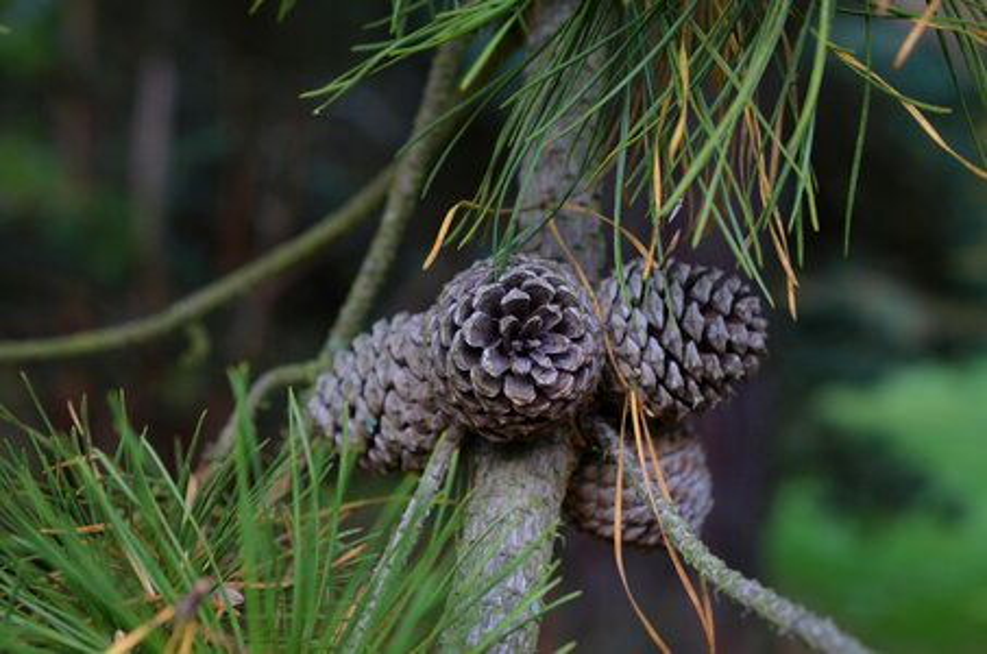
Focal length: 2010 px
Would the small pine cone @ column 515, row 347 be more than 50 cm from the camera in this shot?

Yes.

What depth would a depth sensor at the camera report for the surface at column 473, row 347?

Depth: 58.9 cm.

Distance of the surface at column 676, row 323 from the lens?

62.1 cm from the camera.

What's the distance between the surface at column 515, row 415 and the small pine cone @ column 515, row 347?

Just about 2.0 cm.

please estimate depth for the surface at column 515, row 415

Somewhere near 58.8 cm.

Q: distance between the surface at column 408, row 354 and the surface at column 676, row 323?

~8.4 cm

